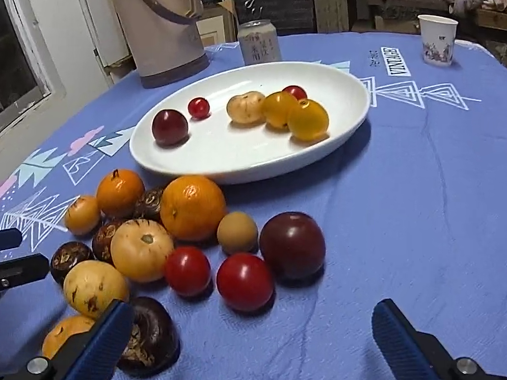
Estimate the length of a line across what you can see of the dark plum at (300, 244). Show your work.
True size ≈ 3.5 cm
Endpoints: (267, 263), (322, 232)
Size in pixels = sqrt((322 - 267)^2 + (263 - 232)^2) = 63 px
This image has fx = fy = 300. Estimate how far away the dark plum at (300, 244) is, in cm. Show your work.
Distance = focal length * true size / size in pixels = 300 * 3.5 / 63 = 16.7 cm
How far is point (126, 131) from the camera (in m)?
0.415
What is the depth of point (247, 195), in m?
0.246
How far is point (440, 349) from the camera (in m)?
0.073
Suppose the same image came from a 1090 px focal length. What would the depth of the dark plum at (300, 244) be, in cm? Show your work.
Distance = focal length * true size / size in pixels = 1090 * 3.5 / 63 = 60.6 cm
